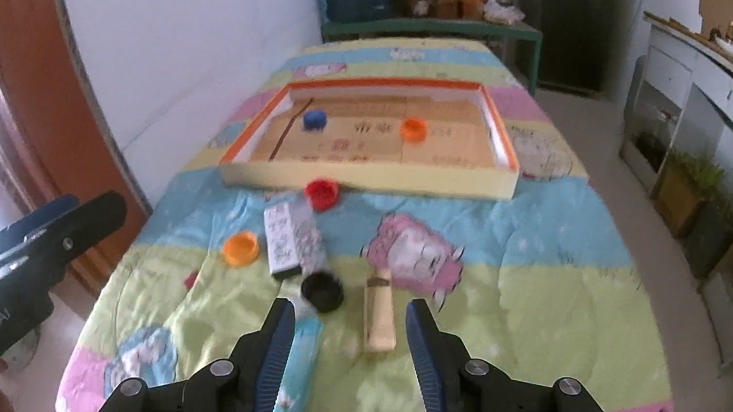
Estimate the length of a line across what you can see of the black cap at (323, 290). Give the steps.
True size ≈ 3.2 cm
Edges: (306, 276), (340, 305)
Apparent size = √((340 − 306)² + (305 − 276)²) = 45 px
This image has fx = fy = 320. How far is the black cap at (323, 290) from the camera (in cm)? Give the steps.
Distance = focal length × true size / apparent size = 320 × 3.2 / 45 = 22.8 cm
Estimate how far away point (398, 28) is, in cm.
94.9
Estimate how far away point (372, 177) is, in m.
0.286
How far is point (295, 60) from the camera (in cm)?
68.5
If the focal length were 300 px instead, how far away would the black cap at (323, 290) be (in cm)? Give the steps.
Distance = focal length × true size / apparent size = 300 × 3.2 / 45 = 21.3 cm
